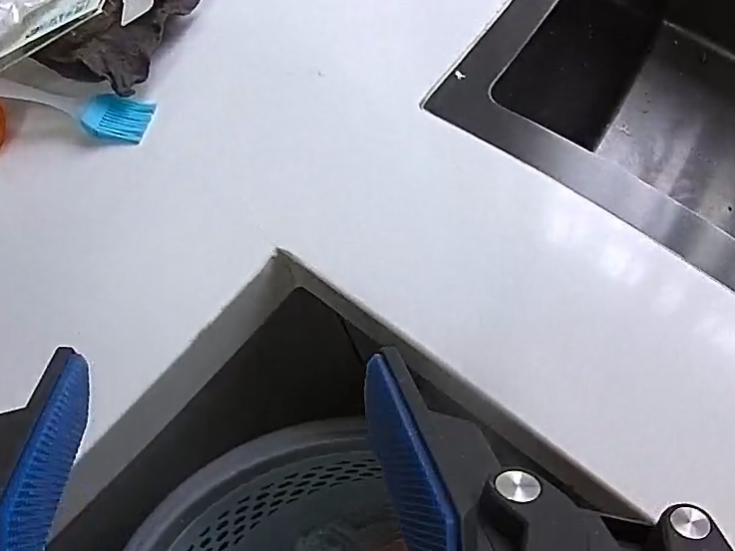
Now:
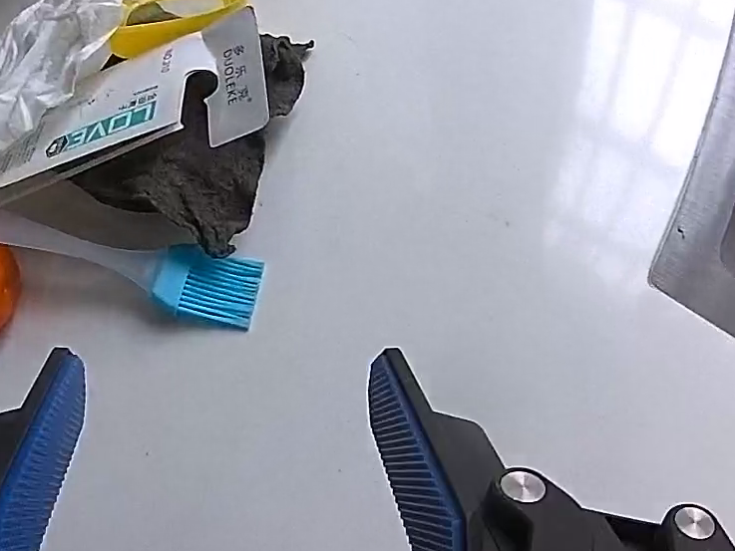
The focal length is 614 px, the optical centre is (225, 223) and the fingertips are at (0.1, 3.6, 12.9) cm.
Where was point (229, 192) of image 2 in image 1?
[135, 57]
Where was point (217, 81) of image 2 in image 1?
out of view
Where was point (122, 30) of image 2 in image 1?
out of view
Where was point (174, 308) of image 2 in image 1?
[94, 131]
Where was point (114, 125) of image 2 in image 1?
[65, 16]
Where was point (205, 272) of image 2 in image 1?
[117, 109]
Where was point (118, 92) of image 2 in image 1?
out of view
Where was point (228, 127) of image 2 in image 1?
[131, 12]
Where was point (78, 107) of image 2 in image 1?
[48, 9]
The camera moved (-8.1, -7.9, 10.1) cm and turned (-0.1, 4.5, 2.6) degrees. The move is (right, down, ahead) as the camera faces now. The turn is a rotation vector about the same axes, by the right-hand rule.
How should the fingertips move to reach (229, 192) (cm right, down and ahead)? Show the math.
In image 1: (135, 57)
Lens distortion: small
With the camera's turn undone = (135, 57) rotated by (0.1, -4.5, -2.6) degrees = (77, 59)
Shift in x = 77 - 229 = -152 px
Pixels from centre = 77 - 225 = -148 px
Depth = (focal length * move right - pixels from centre * move ahead) / shift = (614 * (-8.1) - (-148) * 10.1) / (-152) = (-4973.4 - (-1494.8)) / (-152) = -3478.6 / (-152) = 22.9 cm
Right of the camera = (x - centre x) * depth / focal length = (229 - 225) * 22.9 / 614 = 0.1 cm
Down from the camera = (y - centre y) * depth / focal length = (192 - 223) * 22.9 / 614 = -1.2 cm
From the fingertips = (right, down, depth) - fingertips = (0.1, -1.2, 22.9) - (0.1, 3.6, 12.9) = (0.0, -4.8, 10.0) cm
Would the fingertips close on that exact spot? no
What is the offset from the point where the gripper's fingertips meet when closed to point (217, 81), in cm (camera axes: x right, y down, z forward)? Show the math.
In image 1: out of view, so can't triangulate
Depth by eye ≈ 22.0 cm
Right of the camera = (x - centre x) * depth / focal length = (217 - 225) * 22.0 / 614 = -0.3 cm
Down from the camera = (y - centre y) * depth / focal length = (81 - 223) * 22.0 / 614 = -5.1 cm
From the fingertips = (right, down, depth) - fingertips = (-0.3, -5.1, 22.0) - (0.1, 3.6, 12.9) = (-0.4, -8.7, 9.1) cm
Would the fingertips close on that exact spot? no
